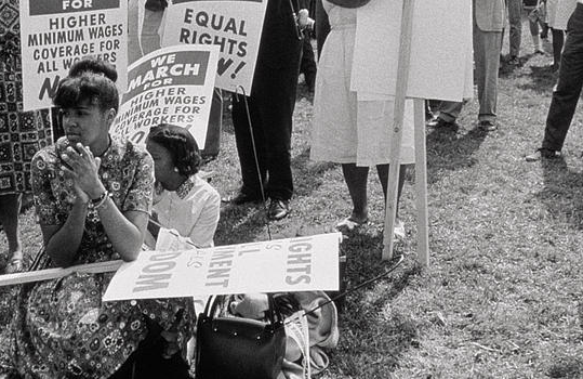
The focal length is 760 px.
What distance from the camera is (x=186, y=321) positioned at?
3.40 m

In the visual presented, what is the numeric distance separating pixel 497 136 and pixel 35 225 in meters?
4.90

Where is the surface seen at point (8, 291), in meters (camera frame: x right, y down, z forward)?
(-1.74, 0.63, 4.59)

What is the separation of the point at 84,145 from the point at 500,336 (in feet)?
7.98

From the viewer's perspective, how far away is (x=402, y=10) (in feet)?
15.1

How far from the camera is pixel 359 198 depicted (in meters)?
5.64

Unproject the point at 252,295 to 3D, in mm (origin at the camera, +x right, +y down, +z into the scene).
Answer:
(-190, 507, 3710)

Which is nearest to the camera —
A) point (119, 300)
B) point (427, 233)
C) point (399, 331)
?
point (119, 300)

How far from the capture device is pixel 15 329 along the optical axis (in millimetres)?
3323

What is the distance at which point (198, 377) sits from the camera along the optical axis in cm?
338

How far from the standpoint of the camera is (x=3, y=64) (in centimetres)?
462

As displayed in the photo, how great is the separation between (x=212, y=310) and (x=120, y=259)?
1.54 feet

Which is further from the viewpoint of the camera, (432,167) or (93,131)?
(432,167)

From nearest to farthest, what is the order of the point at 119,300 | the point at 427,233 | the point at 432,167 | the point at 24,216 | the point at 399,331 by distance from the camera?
the point at 119,300 < the point at 399,331 < the point at 427,233 < the point at 24,216 < the point at 432,167

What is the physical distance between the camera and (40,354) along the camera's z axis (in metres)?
3.17

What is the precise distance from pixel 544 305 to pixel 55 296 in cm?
282

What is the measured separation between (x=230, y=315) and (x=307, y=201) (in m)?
2.82

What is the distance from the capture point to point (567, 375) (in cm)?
387

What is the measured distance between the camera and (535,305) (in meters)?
4.60

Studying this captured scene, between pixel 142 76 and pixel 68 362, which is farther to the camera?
pixel 142 76

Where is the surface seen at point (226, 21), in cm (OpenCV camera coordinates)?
(-45, -117, 522)

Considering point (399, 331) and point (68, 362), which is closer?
point (68, 362)

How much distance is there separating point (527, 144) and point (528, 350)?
4.27 metres
